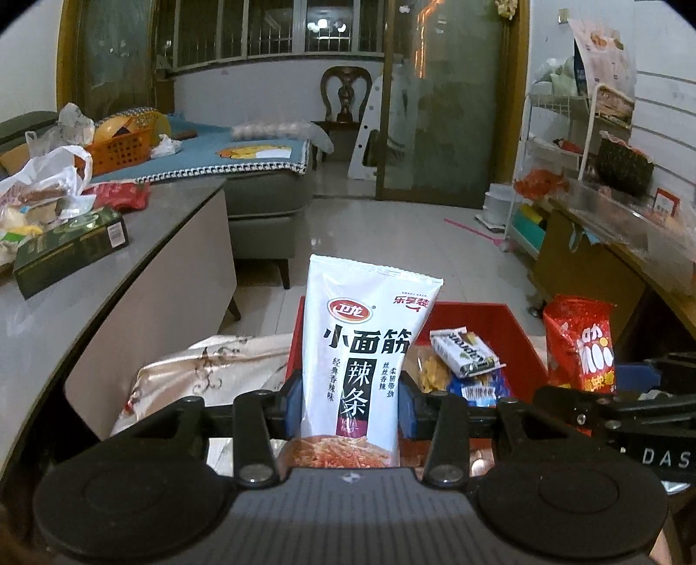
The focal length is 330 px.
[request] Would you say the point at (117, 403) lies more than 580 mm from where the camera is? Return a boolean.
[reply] false
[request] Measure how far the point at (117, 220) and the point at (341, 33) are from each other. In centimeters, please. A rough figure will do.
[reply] About 297 cm.
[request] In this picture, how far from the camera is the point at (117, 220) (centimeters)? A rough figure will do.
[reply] Maybe 35 cm.
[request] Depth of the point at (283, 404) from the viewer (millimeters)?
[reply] Somewhere near 103 mm.
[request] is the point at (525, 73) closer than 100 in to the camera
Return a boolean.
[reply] true
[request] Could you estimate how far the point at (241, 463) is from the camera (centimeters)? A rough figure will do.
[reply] 6 cm or so.
